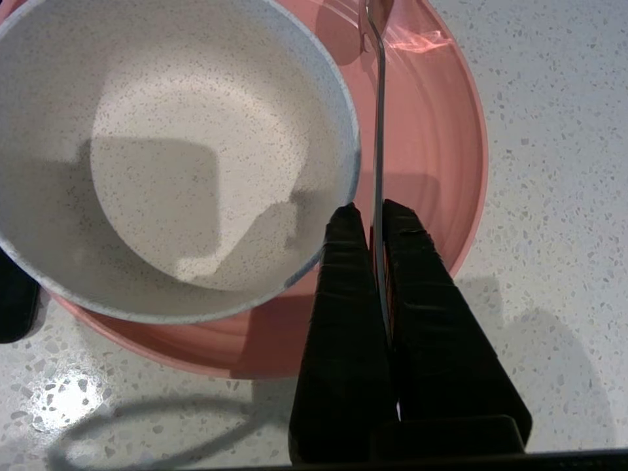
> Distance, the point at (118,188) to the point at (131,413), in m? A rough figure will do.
Approximately 0.09 meters.
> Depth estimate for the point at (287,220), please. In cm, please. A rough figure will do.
Approximately 19 centimeters.
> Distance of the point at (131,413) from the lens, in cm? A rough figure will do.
Approximately 17 centimeters.
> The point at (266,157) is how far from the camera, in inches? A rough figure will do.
Approximately 8 inches.
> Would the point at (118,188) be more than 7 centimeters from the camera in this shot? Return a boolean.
True
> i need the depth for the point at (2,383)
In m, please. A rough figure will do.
Approximately 0.17 meters.
